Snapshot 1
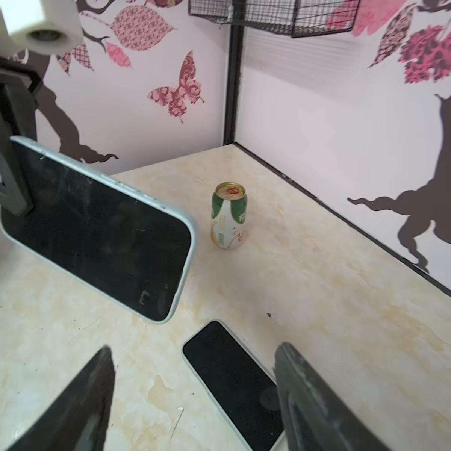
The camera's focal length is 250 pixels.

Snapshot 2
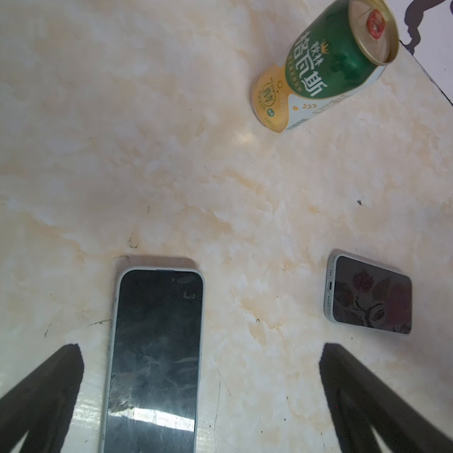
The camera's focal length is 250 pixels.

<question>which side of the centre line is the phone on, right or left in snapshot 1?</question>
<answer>left</answer>
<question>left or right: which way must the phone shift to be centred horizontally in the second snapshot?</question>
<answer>right</answer>
